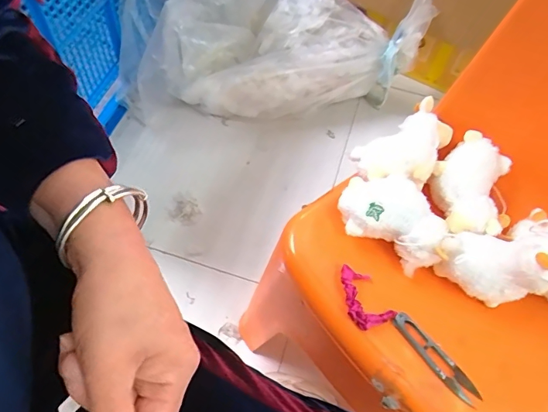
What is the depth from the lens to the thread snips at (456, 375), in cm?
43.9
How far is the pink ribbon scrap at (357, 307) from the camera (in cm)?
45.9
